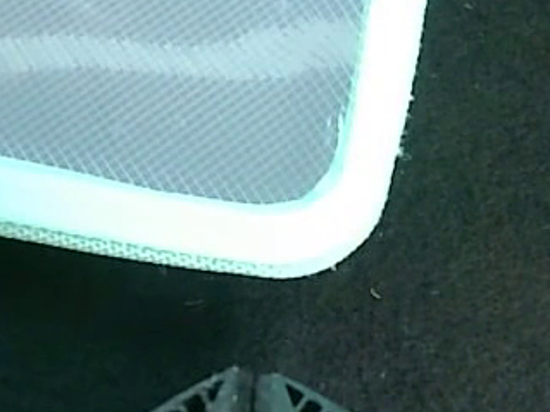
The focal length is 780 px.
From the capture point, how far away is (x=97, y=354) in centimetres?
15.0

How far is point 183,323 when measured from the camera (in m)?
0.150

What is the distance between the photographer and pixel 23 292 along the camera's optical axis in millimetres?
154

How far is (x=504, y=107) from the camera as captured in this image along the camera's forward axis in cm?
15.9

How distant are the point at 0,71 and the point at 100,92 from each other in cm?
2.1

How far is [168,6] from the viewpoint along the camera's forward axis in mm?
168

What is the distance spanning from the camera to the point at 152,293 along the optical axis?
6.00 inches

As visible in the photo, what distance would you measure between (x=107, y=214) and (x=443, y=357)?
0.226 feet

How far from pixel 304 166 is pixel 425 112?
0.027 meters

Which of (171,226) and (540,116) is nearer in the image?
(171,226)

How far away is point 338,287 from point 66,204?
56 millimetres

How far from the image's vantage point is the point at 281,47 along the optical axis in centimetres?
16.4

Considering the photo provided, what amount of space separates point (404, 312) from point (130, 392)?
0.180ft

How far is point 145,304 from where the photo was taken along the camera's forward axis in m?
0.152

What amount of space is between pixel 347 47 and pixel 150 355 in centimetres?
7.4

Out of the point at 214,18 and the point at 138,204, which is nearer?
the point at 138,204

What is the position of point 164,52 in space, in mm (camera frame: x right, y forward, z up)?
(-23, 166, 31)

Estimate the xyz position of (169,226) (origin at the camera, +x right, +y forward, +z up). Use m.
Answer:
(-0.016, 0.121, -0.003)

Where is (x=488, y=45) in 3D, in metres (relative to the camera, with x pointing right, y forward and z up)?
(0.044, 0.163, 0.033)

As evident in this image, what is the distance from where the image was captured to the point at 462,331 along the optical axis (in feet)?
0.482
